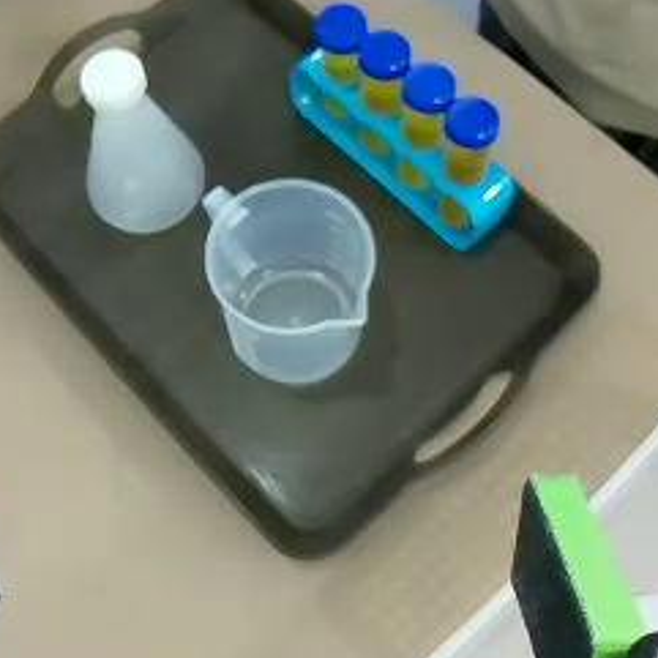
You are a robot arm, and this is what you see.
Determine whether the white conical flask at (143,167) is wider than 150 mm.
Nope.
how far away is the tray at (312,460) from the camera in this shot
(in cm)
61.6 cm.
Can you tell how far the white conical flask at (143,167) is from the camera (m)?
0.643 m.
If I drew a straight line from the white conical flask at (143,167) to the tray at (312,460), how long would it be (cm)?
21.7 cm.
